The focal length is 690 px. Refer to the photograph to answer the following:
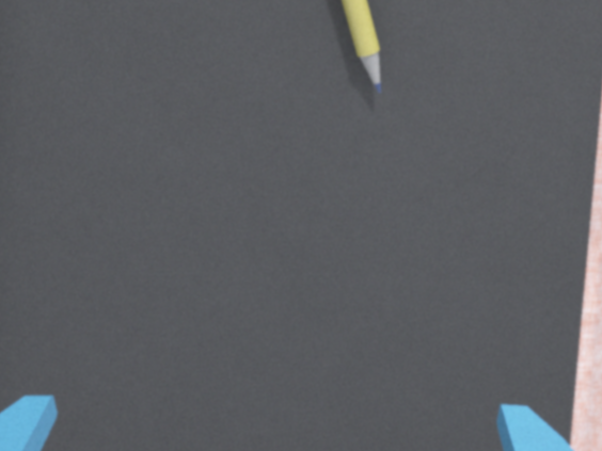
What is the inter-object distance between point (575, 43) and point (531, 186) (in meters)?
0.087

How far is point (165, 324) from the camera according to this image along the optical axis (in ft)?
1.541

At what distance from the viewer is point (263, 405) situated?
502 millimetres

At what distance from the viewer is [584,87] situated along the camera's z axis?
0.377 metres

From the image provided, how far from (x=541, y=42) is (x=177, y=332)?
29.4 cm

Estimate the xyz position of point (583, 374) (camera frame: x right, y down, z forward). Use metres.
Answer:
(0.667, 0.354, 1.591)

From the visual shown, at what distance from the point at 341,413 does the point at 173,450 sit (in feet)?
0.434

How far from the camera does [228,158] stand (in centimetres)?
40.8

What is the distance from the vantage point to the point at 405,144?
1.308 ft

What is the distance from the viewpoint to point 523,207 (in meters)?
0.415

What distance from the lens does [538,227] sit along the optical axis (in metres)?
0.421

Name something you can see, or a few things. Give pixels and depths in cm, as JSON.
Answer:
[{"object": "marker", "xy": [360, 23], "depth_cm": 35.3}]

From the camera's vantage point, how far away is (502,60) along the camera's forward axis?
1.221 feet

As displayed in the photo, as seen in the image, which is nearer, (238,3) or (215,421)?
(238,3)

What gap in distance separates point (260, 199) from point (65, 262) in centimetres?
13.5

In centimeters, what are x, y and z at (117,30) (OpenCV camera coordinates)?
(-9.7, -10.4, 37.5)
